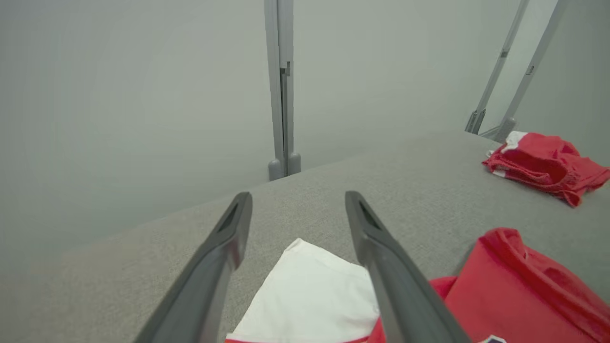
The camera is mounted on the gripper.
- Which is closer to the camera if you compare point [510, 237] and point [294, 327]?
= point [294, 327]
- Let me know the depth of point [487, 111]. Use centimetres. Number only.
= 114.2
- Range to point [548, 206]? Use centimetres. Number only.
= 34.7
